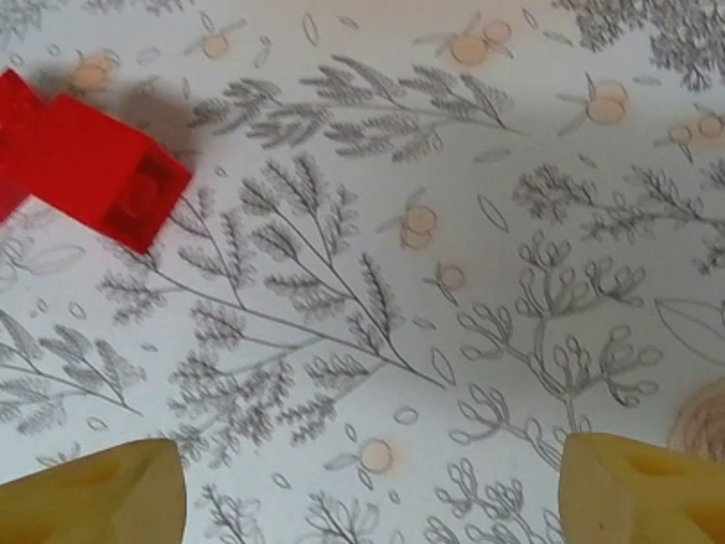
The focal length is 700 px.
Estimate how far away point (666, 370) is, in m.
0.188
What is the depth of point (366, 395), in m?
0.201
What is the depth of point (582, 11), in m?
0.228
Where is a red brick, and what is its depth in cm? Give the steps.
Position in the image: (54, 157)
Opposite edges: (34, 133), (169, 211)
Apparent span = √((169 - 34)² + (211 - 133)²) = 156 px
Physical span ≈ 4.7 cm
Depth = focal length · physical span / apparent span = 700 · 4.7 / 156 = 21.1 cm
